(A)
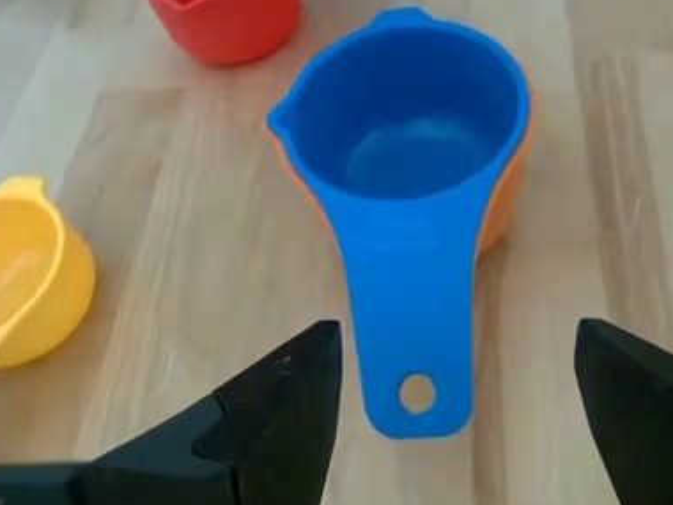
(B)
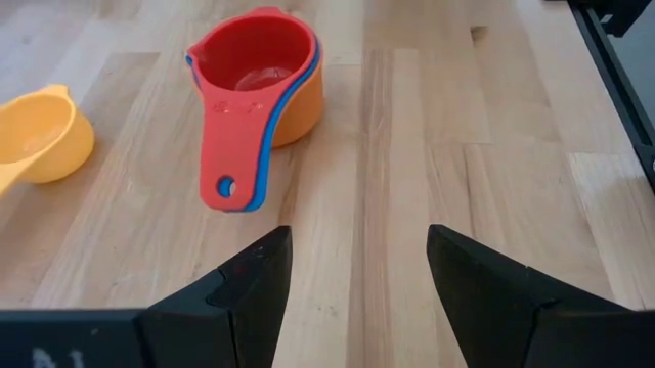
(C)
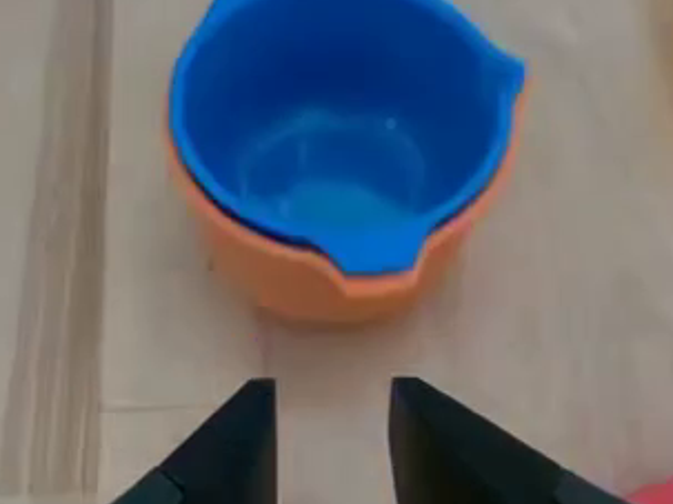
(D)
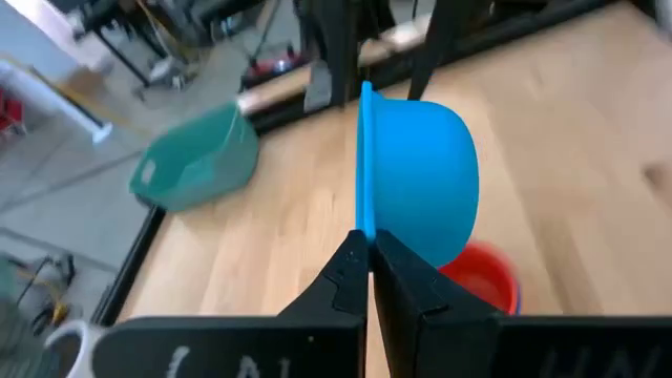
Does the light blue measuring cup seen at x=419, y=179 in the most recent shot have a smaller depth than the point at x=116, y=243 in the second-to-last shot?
yes

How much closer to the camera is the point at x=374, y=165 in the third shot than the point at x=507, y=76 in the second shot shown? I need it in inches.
1.9 in

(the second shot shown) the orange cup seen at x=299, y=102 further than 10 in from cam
no

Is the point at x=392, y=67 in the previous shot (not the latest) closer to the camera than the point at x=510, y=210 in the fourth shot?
yes

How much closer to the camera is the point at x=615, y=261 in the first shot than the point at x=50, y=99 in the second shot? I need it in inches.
1.5 in

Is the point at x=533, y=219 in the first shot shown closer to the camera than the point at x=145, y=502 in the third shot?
no

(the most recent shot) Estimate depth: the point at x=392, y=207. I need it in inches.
4.3 in

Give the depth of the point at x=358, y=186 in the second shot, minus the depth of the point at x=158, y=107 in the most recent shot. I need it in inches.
-133.8 in

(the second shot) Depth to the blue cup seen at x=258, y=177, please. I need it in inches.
6.8 in

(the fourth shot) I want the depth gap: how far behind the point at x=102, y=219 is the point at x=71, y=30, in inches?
47.7 in

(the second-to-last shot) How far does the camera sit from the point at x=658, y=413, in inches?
7.7 in

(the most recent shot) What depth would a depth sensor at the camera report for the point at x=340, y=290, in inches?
2.6 in

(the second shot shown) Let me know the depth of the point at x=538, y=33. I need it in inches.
11.3 in

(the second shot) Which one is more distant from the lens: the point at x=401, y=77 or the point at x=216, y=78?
the point at x=401, y=77

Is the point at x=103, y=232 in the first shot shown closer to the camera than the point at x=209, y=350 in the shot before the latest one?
no

